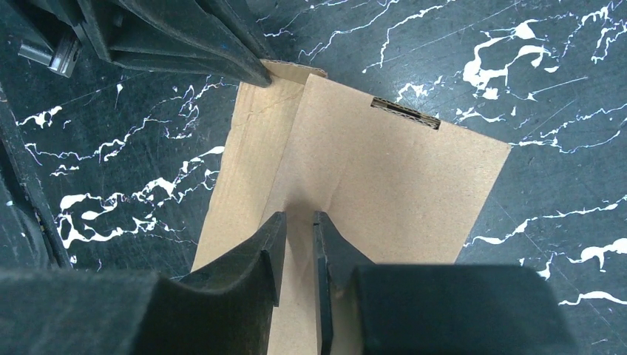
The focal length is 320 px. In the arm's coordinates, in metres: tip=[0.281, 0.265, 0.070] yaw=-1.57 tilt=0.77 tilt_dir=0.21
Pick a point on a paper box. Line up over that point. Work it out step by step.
Paper box: pixel (333, 151)
Where the gripper would land: (298, 216)
Gap right in the picture ≈ 0.017 m
Gap up in the picture ≈ 0.031 m
Picture right, in the arm's axes = (cos(yaw), sin(yaw)) = (cos(-1.57), sin(-1.57)) = (0.001, -1.000)
Picture up, in the arm's axes = (-sin(yaw), cos(yaw)) = (1.000, 0.001)
Move = gap right · picture right + gap up · picture up = 0.017 · (0.001, -1.000) + 0.031 · (1.000, 0.001) = (0.031, -0.017) m
New position = tip + move = (0.281, 0.265) + (0.031, -0.017) = (0.312, 0.248) m
Length of the move = √(0.031² + (-0.017)²) = 0.035 m
Lined up before moving (within 0.02 m)? 0.035 ≥ 0.02, so no
